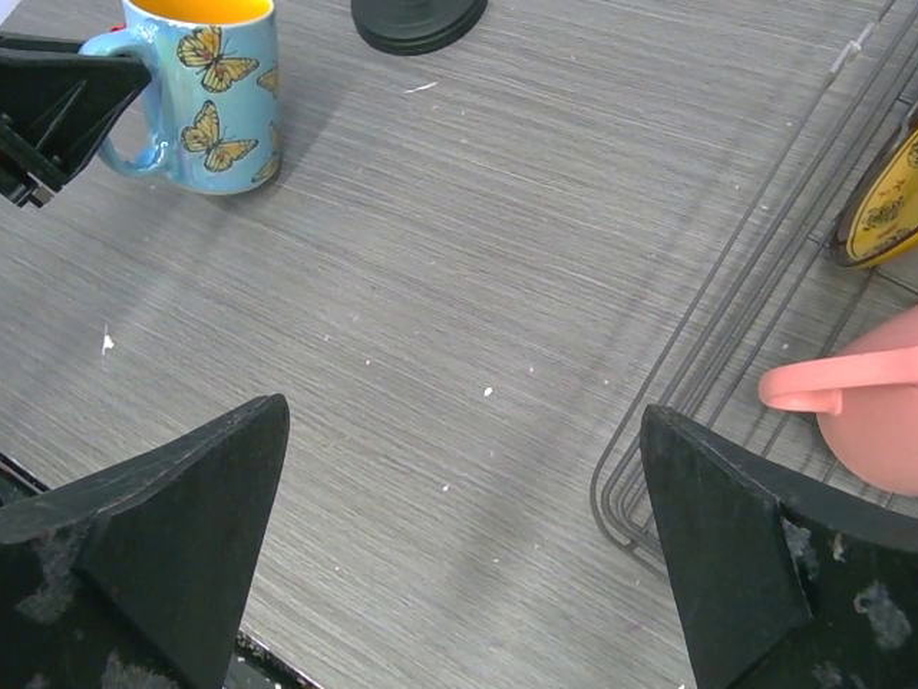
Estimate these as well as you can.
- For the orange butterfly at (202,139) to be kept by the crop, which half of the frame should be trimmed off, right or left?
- Right.
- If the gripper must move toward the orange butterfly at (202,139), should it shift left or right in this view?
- Left.
